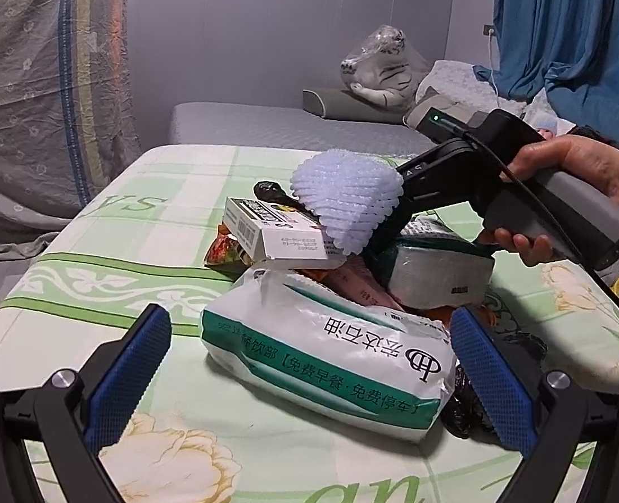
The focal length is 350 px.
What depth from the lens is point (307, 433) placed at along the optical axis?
0.19m

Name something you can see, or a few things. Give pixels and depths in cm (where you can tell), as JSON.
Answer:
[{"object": "green flowered table", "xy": [177, 461], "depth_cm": 16.3}, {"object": "white foam net", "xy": [346, 202]}, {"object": "orange snack wrapper", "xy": [222, 250], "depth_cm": 32.0}, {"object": "white box", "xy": [273, 230], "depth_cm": 23.9}, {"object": "grey bed", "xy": [256, 123]}, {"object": "striped sheet", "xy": [3, 39]}]

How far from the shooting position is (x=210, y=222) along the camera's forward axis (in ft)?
1.34

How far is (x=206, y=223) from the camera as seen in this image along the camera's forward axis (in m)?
0.40

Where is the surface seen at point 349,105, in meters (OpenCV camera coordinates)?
(0.226, -0.815, 1.808)

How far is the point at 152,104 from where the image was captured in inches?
64.02

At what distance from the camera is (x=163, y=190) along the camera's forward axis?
0.47 m

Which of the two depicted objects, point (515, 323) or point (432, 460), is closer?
point (432, 460)

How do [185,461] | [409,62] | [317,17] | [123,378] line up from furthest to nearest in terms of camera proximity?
1. [409,62]
2. [317,17]
3. [185,461]
4. [123,378]

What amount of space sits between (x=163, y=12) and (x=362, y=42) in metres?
1.25

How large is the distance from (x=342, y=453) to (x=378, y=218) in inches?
6.52

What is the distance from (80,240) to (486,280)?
0.42 meters

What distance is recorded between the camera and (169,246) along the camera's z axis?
1.159 ft

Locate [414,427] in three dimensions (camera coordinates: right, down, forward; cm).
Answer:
(5.9, 10.2, 17.4)

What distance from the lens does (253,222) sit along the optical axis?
0.818 ft

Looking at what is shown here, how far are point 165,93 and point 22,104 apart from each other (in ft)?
2.80

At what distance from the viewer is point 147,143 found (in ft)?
5.68

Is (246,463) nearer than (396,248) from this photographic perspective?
Yes
